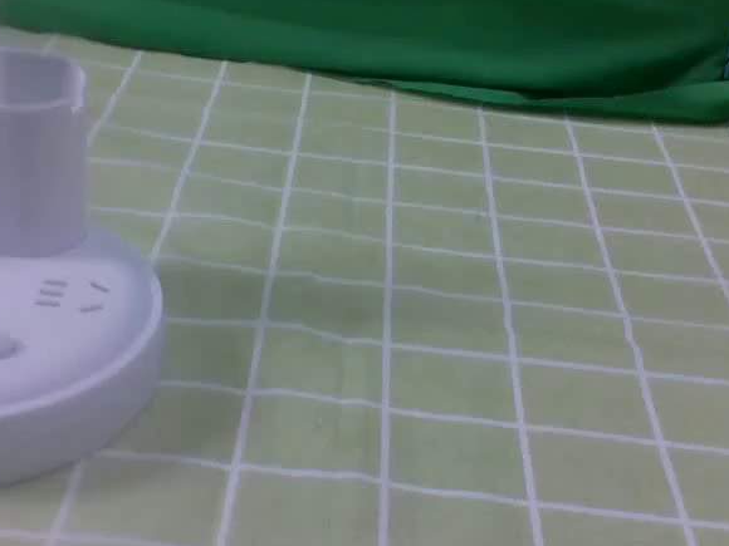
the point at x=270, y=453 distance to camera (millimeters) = 370
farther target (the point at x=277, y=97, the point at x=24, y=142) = point at x=277, y=97
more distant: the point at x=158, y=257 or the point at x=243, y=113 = point at x=243, y=113
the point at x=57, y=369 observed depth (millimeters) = 346
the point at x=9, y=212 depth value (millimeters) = 388
